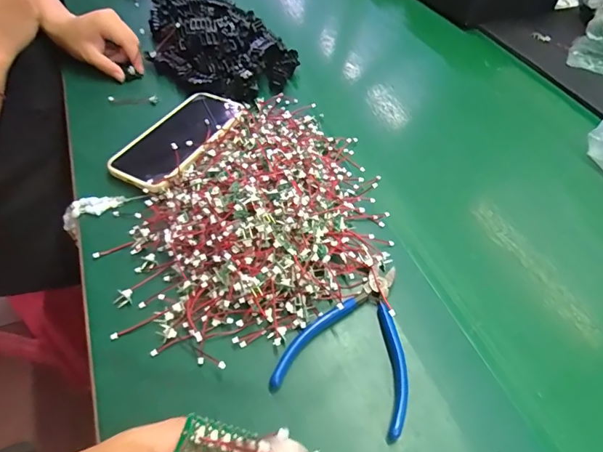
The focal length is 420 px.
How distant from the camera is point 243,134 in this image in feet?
1.606

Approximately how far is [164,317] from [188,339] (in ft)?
0.097

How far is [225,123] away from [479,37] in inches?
20.95

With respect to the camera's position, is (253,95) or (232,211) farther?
(253,95)

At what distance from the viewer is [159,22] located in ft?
2.195

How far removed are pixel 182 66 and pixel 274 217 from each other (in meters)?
0.335

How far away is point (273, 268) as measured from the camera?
356mm

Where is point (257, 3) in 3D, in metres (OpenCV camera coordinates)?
(-0.118, -0.597, 1.116)

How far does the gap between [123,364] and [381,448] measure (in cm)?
21.1

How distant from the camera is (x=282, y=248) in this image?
0.366m

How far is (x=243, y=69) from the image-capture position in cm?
53.8

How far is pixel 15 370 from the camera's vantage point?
916mm

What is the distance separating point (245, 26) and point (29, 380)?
86.1 centimetres

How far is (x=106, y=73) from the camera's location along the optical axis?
0.580 metres

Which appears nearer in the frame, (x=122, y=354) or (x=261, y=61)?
(x=122, y=354)

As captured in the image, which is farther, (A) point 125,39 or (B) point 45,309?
(B) point 45,309

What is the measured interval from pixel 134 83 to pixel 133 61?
0.126 ft

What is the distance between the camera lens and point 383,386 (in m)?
0.334

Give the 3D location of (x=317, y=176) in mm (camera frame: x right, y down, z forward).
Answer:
(17, -51, 427)

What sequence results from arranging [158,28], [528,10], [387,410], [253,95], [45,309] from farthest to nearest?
[45,309], [528,10], [158,28], [253,95], [387,410]

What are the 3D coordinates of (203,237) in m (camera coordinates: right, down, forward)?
(-0.088, 0.011, 0.380)

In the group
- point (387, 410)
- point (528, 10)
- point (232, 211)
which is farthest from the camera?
point (528, 10)

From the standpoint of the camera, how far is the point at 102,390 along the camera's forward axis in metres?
0.335
